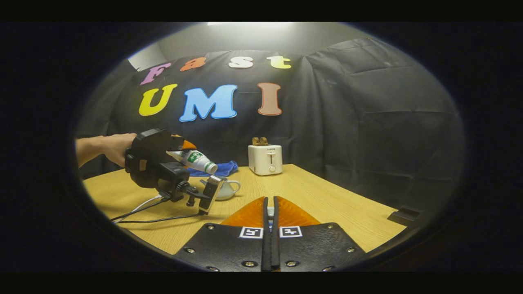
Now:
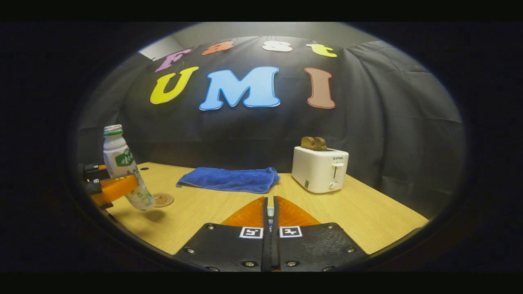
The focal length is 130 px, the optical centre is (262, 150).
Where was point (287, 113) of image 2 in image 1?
[243, 121]
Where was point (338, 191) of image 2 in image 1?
[279, 174]
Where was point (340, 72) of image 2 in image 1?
[291, 82]
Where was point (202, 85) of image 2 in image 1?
[181, 101]
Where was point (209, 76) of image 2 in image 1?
[185, 93]
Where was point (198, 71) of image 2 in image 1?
[177, 88]
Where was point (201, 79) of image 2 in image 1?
[180, 95]
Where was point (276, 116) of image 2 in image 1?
[234, 124]
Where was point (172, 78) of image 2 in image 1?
[156, 93]
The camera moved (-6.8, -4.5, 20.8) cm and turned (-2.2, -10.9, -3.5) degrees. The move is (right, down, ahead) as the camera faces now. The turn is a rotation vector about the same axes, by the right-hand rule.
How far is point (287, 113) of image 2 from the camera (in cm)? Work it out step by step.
In image 1: (243, 121)
Lens distortion: too large to triangulate
Depth ≈ 52.5 cm
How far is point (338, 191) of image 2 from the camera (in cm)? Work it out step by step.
In image 1: (279, 174)
Lens distortion: too large to triangulate
Depth ≈ 35.2 cm
